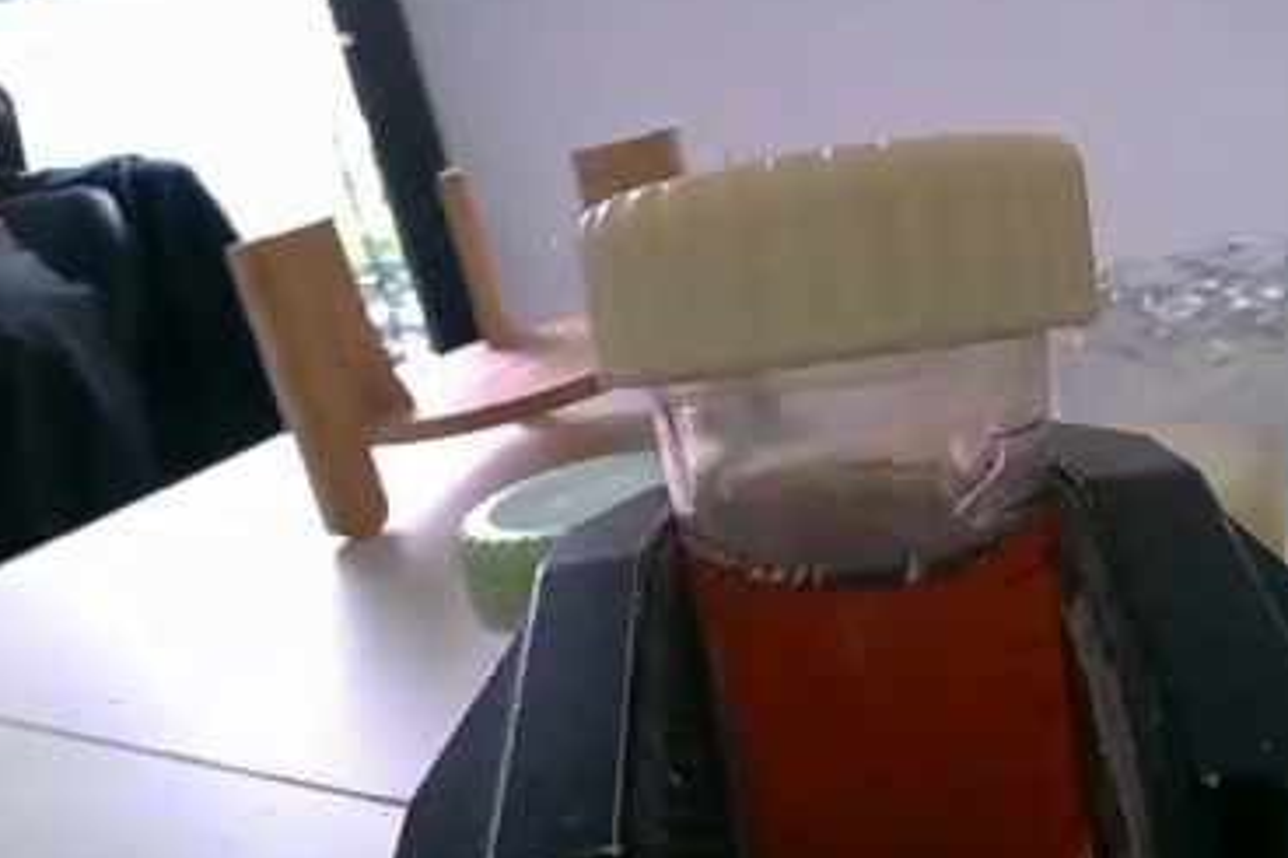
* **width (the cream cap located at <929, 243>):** 11 mm
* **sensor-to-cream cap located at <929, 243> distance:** 73 mm
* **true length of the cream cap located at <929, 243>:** 28 mm
